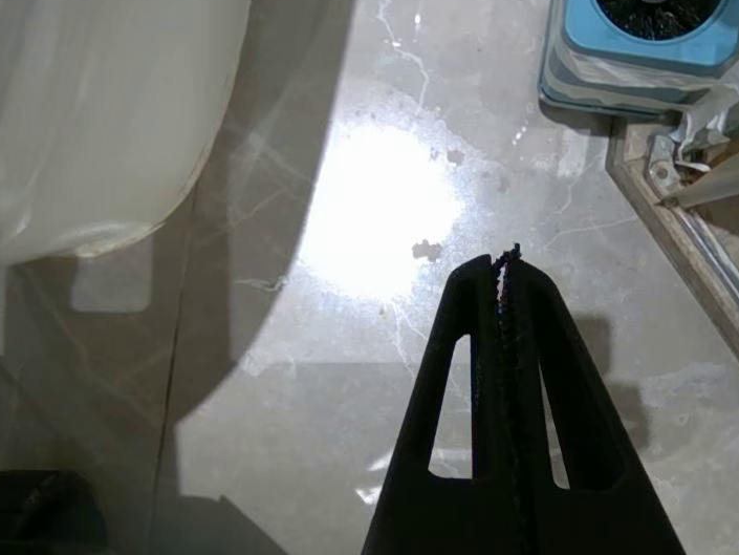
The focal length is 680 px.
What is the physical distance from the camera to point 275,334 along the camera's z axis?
0.603 metres

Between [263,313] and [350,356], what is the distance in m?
0.085

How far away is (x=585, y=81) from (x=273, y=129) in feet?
0.861

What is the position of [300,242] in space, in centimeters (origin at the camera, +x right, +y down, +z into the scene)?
(-5.8, -2.9, 59.0)

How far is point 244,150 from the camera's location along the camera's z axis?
58.7cm

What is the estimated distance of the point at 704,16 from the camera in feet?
1.235

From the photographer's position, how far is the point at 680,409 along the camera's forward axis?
0.545 m

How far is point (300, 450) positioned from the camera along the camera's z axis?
2.002 ft

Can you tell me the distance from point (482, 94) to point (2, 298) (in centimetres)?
46.1

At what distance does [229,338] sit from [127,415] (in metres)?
0.121

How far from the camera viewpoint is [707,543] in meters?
0.546

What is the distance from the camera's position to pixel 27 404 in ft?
2.111

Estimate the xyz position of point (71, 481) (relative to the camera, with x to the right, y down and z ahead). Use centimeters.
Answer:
(-25.7, 17.7, 60.1)

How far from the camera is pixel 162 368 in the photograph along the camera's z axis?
2.049ft

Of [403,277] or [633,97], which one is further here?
[403,277]

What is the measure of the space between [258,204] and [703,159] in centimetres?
35.3

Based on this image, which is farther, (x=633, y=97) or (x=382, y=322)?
(x=382, y=322)

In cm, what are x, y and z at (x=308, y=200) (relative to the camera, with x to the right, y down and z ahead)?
(-5.0, -6.4, 58.4)

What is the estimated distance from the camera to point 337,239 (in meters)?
0.584

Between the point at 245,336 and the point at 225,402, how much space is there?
6.4 centimetres
